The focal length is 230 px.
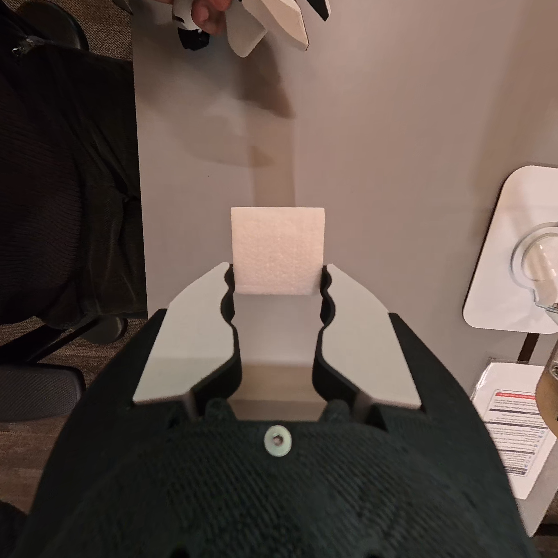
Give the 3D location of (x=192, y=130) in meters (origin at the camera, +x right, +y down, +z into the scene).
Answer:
(-0.105, -0.181, 0.285)

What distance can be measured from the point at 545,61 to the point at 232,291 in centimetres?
44.9

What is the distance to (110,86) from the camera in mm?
342

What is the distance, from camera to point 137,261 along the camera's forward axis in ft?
1.292

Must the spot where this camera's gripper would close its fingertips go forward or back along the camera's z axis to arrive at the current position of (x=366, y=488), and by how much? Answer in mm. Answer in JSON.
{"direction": "back", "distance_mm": 102}

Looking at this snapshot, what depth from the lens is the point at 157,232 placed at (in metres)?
0.313

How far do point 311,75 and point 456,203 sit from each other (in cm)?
24.4

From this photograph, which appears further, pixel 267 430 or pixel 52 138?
pixel 52 138

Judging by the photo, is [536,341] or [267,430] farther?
[536,341]

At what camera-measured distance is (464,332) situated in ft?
1.186

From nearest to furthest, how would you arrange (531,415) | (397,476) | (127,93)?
(397,476)
(127,93)
(531,415)

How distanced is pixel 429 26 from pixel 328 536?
0.427 m

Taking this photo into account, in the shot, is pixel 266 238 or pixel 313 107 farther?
pixel 313 107

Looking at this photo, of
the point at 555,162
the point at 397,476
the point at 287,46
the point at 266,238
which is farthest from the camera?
the point at 555,162

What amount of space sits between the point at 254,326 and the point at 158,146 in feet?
0.877

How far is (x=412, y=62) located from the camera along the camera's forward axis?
0.889 ft

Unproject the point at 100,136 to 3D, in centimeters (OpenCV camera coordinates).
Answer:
(-26.1, -20.9, 34.3)

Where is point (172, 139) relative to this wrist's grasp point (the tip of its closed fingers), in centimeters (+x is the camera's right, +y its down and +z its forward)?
(-13.0, -16.4, 14.1)

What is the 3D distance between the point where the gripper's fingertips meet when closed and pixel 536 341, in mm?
474

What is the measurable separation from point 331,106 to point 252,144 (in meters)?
0.105

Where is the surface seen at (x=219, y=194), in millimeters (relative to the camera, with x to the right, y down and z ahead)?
(-78, -109, 304)

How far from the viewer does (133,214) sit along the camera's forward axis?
382 mm

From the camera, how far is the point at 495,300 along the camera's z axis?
34.4cm

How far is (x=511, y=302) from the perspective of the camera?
0.345 metres

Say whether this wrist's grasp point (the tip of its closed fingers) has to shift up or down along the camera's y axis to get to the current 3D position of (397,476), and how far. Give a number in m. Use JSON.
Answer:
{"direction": "down", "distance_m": 0.046}

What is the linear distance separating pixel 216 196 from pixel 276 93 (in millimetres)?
139

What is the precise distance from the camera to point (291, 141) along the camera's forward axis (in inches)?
11.41
